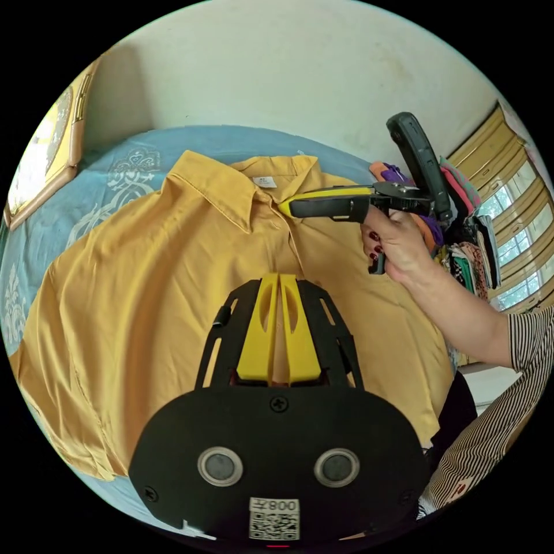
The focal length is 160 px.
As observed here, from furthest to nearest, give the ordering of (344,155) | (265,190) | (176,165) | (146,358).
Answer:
(344,155)
(265,190)
(176,165)
(146,358)

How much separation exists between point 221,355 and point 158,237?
17.1 centimetres

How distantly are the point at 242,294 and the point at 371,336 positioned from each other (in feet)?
0.705

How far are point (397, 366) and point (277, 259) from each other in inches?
10.62

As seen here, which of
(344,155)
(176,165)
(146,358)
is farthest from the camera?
(344,155)

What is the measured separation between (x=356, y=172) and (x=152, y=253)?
604mm

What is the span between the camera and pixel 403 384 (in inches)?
8.08

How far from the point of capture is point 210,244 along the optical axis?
6.96 inches

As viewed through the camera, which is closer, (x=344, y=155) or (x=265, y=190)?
(x=265, y=190)

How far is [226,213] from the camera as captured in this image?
0.189 metres

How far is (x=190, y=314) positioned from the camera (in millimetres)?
147

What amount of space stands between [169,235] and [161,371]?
149 millimetres

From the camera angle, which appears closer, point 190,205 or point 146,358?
point 146,358

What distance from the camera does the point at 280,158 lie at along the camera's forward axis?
9.60 inches

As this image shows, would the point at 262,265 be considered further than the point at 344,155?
No

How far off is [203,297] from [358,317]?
0.207 meters

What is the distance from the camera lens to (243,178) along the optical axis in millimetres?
187

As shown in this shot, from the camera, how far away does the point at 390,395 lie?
191mm

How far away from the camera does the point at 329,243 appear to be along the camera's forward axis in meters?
0.242

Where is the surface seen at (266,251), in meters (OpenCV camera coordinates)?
(-0.015, -0.037, 0.199)

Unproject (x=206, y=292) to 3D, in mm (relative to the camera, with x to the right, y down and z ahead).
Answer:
(-74, 11, 159)

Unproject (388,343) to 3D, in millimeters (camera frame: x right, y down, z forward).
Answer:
(181, 101, 222)

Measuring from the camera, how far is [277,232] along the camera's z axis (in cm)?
21.5
